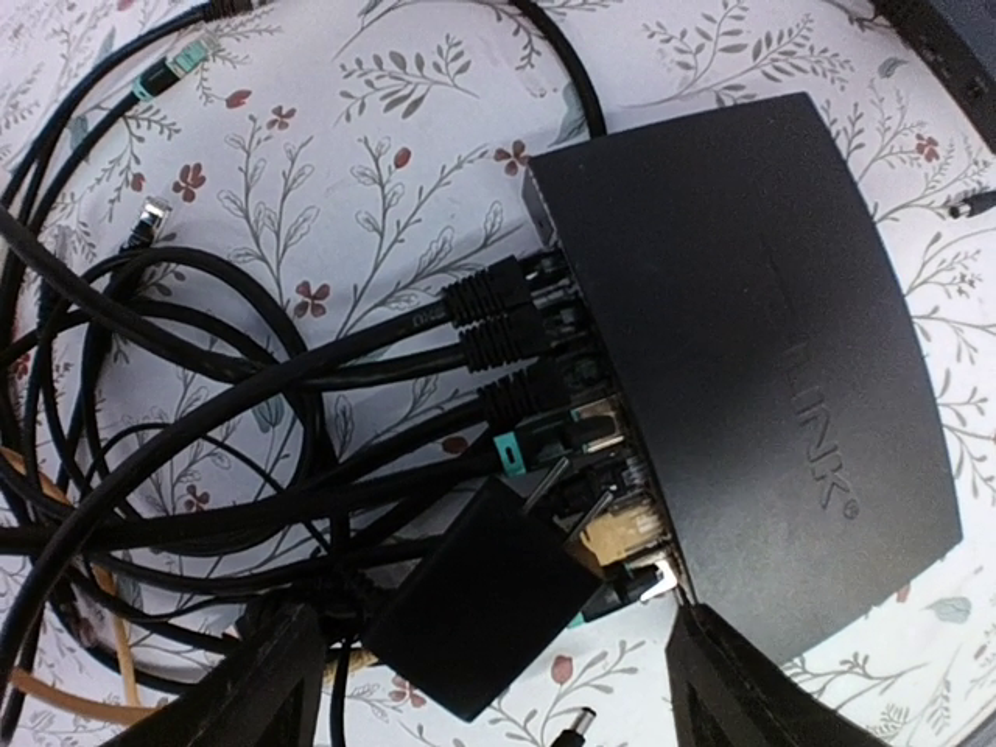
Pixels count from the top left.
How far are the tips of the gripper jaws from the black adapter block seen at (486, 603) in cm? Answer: From the fingertips, the distance to the black adapter block seen at (486, 603) comes to 1.3 cm.
